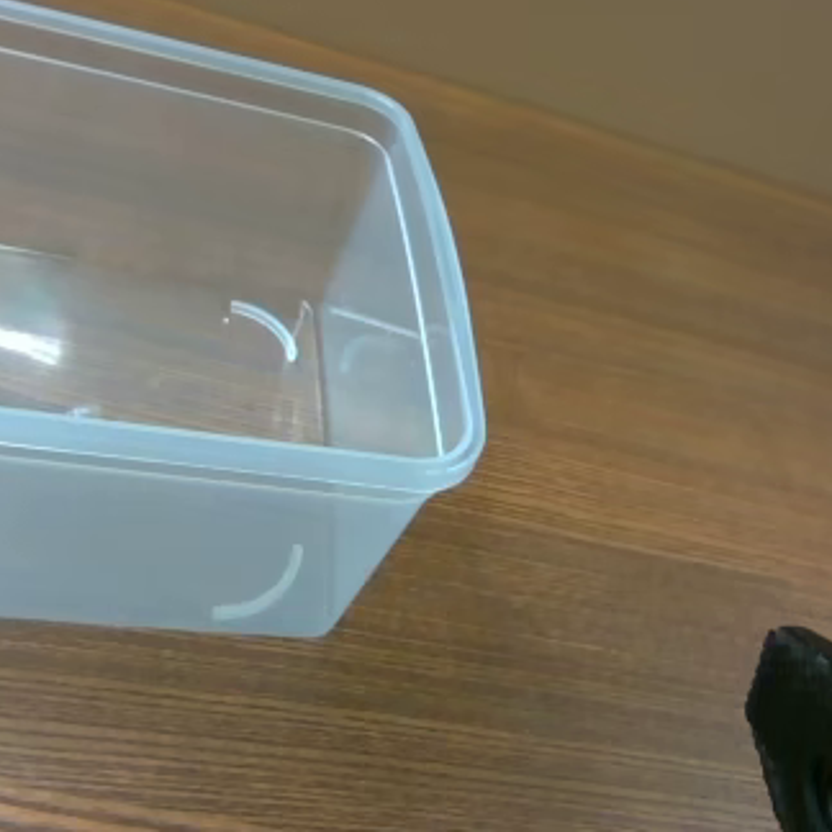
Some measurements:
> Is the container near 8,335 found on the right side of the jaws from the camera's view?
no
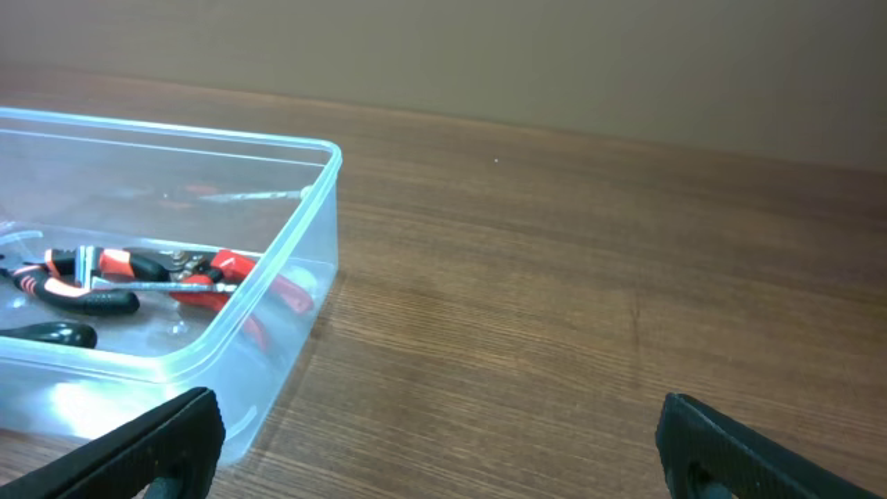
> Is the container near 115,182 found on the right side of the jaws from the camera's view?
no
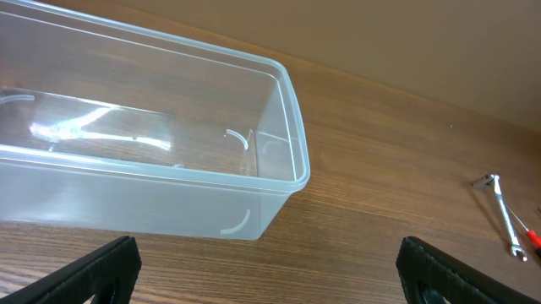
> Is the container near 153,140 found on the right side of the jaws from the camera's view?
no
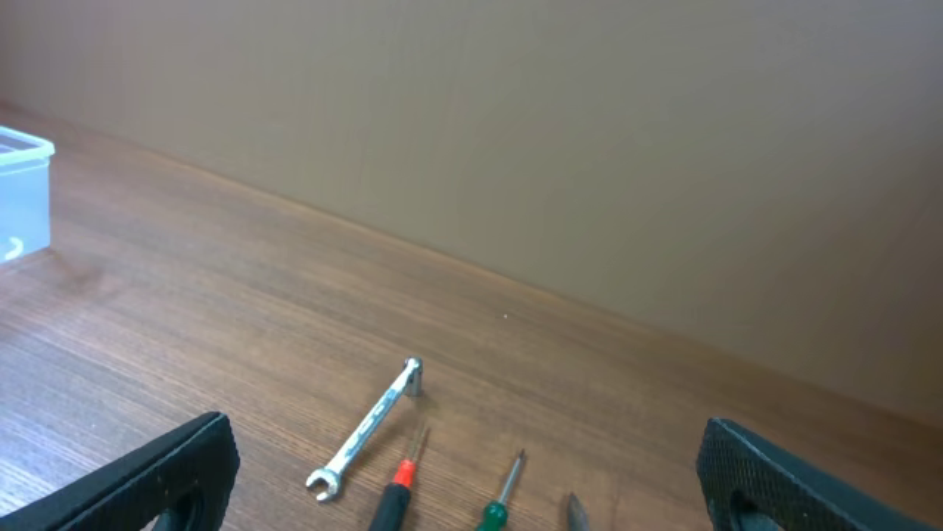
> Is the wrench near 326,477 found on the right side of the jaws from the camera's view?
no
